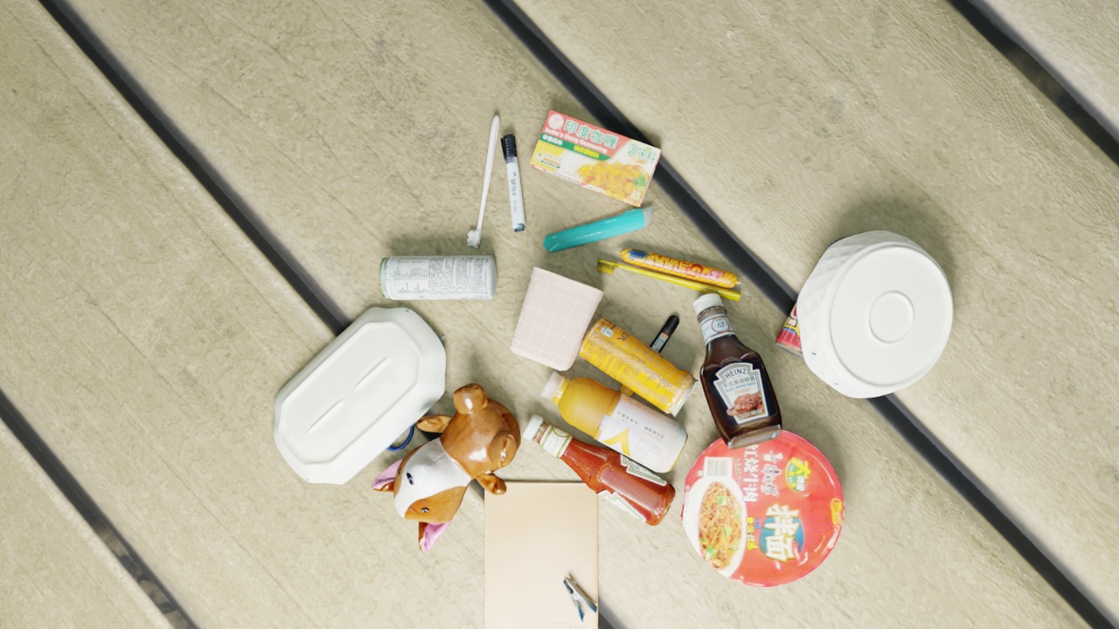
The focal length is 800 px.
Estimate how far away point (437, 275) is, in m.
1.02
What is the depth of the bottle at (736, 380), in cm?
98.4
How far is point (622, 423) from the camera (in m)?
0.98
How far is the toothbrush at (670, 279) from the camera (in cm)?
104.2
